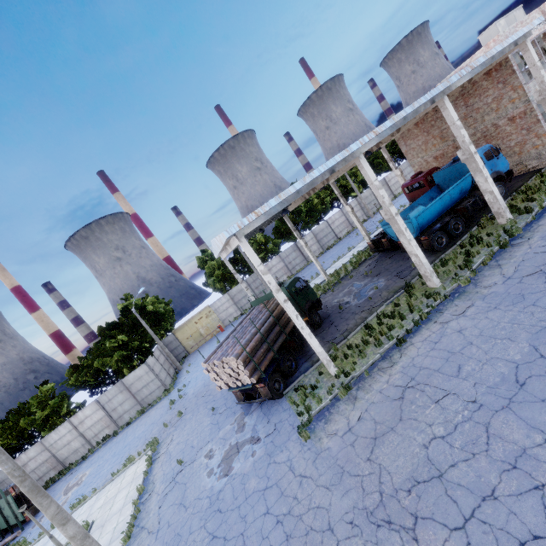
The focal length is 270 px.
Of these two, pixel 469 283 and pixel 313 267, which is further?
pixel 313 267

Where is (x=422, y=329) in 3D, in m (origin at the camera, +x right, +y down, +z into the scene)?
(6.50, 2.46, 11.85)

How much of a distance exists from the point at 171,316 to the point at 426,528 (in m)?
47.9

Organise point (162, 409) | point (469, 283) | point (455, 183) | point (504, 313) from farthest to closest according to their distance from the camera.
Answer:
point (162, 409), point (455, 183), point (469, 283), point (504, 313)

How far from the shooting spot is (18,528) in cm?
2045

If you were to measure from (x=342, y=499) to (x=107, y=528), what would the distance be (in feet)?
43.3

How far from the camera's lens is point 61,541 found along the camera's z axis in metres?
15.0

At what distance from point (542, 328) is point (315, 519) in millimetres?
8897

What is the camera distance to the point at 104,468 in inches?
797

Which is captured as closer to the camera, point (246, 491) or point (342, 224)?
point (246, 491)

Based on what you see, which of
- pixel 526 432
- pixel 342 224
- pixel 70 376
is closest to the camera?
pixel 526 432

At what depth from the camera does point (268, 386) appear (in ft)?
44.6

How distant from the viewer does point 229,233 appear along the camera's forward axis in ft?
35.6

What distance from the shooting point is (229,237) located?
1159 centimetres

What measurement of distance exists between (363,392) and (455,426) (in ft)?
11.8

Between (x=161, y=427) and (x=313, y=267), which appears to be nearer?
(x=161, y=427)

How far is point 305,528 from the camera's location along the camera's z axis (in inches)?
299

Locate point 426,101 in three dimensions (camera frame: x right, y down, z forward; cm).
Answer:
(757, -845, 1342)

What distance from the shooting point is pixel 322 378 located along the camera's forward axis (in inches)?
523

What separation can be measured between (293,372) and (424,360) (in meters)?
7.00

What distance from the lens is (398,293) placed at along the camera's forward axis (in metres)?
15.6

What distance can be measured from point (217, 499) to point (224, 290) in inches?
1401

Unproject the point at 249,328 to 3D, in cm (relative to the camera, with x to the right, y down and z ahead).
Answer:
(-130, 304, 1509)
